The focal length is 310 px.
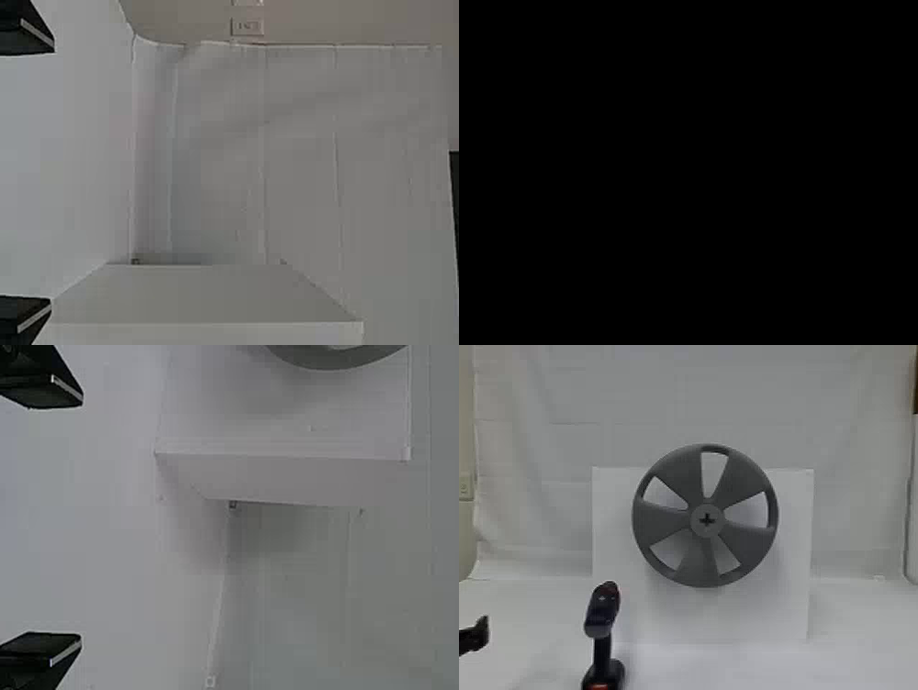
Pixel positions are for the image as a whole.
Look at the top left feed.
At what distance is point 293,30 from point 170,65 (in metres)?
0.50

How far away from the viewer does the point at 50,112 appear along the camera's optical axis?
17.06 inches

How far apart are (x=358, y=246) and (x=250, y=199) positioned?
1.173 feet

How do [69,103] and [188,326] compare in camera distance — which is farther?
[69,103]

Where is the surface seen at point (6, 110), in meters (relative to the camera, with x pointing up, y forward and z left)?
(0.071, 0.333, 0.255)

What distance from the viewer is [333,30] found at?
46.35 inches

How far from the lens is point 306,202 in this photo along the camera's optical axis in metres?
0.97

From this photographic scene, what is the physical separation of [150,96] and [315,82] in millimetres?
521

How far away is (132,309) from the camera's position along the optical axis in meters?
0.39

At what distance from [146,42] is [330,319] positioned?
2.954 feet

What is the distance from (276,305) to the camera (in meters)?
0.42

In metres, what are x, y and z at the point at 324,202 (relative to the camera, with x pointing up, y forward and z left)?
(-0.091, 0.974, -0.291)

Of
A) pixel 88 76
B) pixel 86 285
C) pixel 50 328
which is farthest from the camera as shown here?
pixel 88 76

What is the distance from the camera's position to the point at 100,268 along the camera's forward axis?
616 millimetres

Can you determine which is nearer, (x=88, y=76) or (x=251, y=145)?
(x=88, y=76)

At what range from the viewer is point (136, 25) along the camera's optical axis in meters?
1.10

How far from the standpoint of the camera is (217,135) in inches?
37.97
